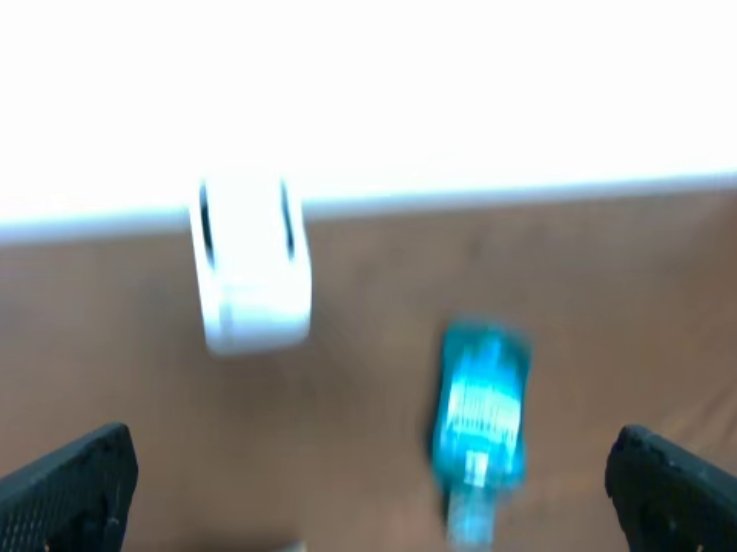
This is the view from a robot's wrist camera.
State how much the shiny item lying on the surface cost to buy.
Can't tell from the photo.
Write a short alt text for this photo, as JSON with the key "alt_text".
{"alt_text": "Blurry view between two dark gripper fingers of a brown surface with a shiny blue object and a white object near a bright white area"}
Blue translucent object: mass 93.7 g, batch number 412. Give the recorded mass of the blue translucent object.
93.7 g
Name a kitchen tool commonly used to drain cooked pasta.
A colander
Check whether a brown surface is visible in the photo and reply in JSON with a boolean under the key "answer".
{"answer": true}
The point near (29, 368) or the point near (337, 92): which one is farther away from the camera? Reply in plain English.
Looks like the point near (337, 92).
